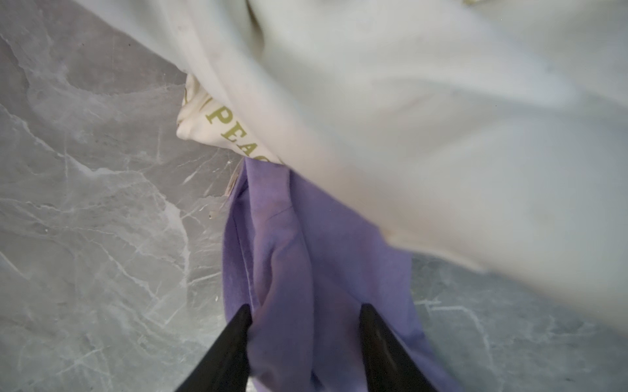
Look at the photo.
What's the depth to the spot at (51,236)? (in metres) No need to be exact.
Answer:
Around 0.15 meters.
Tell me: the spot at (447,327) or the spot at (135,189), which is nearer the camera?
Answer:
The spot at (447,327), by the look of it.
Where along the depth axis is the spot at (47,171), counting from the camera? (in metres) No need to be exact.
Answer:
I'd say 0.16 meters.
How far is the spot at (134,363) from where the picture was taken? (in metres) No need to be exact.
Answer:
Roughly 0.14 meters from the viewpoint.
